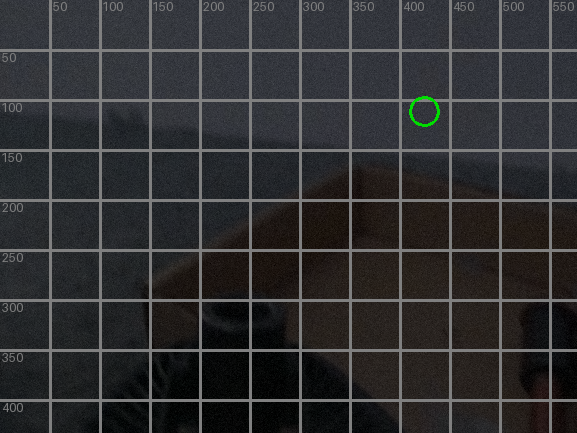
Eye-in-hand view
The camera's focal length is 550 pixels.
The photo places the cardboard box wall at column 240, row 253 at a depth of 23.4 cm.
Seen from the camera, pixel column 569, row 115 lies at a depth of 37.4 cm.
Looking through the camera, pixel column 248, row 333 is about 10.5 cm away.
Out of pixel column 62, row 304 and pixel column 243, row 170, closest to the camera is pixel column 62, row 304.
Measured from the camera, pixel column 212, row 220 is 33.6 cm away.
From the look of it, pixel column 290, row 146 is 44.9 cm from the camera.
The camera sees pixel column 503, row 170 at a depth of 39.3 cm.
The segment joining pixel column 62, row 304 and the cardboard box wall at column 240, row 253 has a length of 9.7 cm.
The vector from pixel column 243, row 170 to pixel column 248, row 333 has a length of 30.8 cm.
